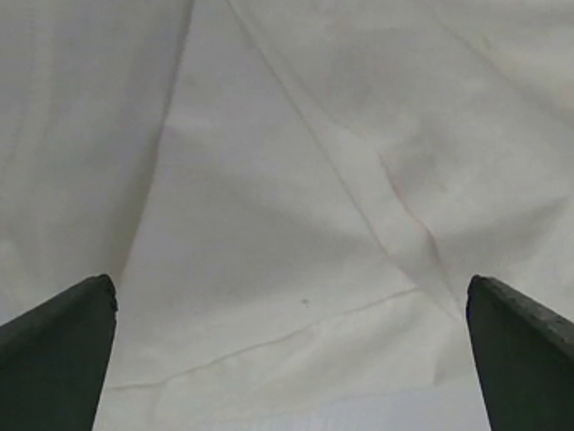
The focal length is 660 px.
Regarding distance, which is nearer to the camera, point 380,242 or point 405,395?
point 380,242

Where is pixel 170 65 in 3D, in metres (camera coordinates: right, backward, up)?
(-0.038, -0.216, 0.049)

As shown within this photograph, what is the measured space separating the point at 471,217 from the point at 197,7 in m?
0.123

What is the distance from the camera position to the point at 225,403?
0.846ft

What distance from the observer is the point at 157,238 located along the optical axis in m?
0.234

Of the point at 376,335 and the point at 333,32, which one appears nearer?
the point at 333,32

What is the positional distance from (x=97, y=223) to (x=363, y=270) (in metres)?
0.098

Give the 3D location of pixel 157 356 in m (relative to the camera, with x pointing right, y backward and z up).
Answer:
(-0.049, -0.249, -0.054)

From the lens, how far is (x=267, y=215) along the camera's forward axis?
0.769 ft

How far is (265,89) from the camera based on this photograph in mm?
221

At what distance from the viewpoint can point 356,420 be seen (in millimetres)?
268

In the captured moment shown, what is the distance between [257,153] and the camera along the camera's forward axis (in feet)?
0.747

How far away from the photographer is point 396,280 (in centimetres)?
24.6

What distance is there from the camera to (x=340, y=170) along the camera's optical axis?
23.2 cm

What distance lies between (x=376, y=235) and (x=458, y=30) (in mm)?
77

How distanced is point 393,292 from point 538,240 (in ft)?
0.194

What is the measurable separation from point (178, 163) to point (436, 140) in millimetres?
91

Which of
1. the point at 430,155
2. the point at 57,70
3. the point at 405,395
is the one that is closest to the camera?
the point at 57,70

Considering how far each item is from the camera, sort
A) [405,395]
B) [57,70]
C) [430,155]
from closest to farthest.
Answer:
[57,70] < [430,155] < [405,395]

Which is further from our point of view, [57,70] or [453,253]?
[453,253]

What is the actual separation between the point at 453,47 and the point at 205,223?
106 mm

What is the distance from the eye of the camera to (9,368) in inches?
3.77

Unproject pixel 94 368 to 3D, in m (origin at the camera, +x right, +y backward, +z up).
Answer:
(-0.039, -0.134, -0.031)
